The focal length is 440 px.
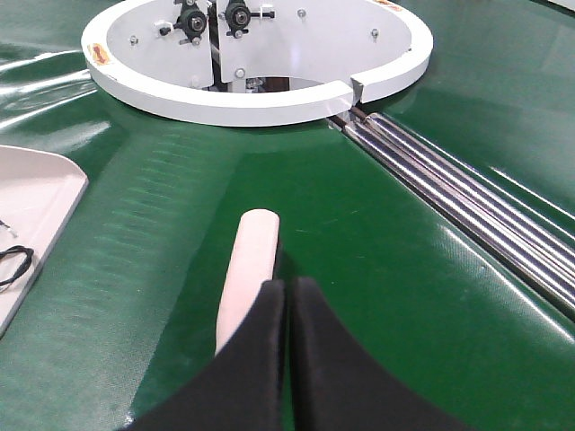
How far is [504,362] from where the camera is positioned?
376mm

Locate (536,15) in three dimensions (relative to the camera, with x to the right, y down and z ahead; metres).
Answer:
(0.607, -0.451, 1.084)

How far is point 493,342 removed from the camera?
390 mm

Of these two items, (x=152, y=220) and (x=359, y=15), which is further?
(x=359, y=15)

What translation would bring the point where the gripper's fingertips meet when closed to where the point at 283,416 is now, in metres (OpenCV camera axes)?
(-0.002, 0.133, 0.220)

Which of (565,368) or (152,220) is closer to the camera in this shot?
(565,368)

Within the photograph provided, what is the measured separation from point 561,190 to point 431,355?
0.319 meters

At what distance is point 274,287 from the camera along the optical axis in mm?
108

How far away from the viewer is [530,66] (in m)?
0.851

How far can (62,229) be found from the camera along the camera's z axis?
47.7 centimetres

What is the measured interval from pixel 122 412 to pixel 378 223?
0.310 metres

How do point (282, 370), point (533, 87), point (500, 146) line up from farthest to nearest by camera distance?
point (533, 87) → point (500, 146) → point (282, 370)

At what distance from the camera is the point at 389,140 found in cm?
63.3

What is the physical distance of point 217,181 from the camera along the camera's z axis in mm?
546

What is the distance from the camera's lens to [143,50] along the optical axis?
0.918 m

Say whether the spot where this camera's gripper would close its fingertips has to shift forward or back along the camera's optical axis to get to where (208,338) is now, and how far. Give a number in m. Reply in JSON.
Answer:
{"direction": "forward", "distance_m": 0.264}

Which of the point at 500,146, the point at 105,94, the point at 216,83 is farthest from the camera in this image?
the point at 216,83

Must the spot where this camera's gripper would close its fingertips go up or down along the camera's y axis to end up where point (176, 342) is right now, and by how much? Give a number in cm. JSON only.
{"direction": "down", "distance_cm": 9.0}

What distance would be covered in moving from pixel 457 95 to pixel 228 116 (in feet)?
1.289

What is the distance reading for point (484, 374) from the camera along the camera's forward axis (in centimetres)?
36.7

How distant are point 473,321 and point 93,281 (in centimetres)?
35.4

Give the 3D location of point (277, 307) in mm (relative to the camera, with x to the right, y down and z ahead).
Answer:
(-2, 24, 102)

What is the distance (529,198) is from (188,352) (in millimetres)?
434

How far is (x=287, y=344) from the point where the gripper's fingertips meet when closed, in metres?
0.009

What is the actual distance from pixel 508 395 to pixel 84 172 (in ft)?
1.603

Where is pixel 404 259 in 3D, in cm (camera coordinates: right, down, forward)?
(12.3, 6.0, 46.1)
